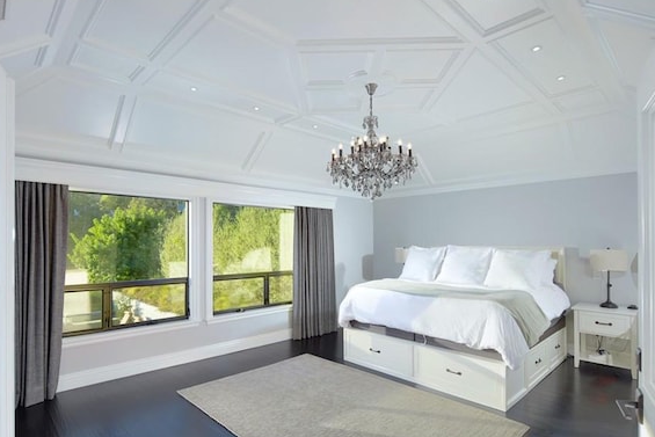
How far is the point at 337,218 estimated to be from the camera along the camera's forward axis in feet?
20.2

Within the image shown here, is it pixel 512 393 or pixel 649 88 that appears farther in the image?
pixel 512 393

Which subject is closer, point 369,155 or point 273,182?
point 369,155

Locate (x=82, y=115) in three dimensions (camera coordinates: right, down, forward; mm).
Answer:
(-2138, -902, 3332)

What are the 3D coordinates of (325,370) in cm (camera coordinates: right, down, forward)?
(-3, 158, 406)

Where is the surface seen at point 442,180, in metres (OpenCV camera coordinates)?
(1.68, -0.56, 5.70)

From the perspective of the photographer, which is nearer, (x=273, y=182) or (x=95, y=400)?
(x=95, y=400)

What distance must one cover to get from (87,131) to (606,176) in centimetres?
550

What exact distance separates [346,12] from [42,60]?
2.01m

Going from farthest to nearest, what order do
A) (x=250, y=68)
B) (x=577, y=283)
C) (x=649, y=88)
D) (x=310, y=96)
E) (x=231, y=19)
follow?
(x=577, y=283) → (x=310, y=96) → (x=250, y=68) → (x=231, y=19) → (x=649, y=88)

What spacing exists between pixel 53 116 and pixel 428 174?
4.51 m

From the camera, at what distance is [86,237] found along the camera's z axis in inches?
151

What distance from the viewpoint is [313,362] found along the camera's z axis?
4.34 m

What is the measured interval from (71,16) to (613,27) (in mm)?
3005

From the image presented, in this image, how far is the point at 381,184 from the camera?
3315mm

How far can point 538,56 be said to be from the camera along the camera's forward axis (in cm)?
271

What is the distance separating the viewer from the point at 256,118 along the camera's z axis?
4.03 metres

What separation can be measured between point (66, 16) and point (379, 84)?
214 cm

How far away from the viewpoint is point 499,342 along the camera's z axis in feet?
10.3

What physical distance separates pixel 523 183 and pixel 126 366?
202 inches

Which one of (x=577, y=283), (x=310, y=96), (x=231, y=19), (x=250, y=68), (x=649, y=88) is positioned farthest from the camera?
(x=577, y=283)

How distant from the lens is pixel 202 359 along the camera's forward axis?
442cm

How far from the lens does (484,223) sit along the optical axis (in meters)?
5.46
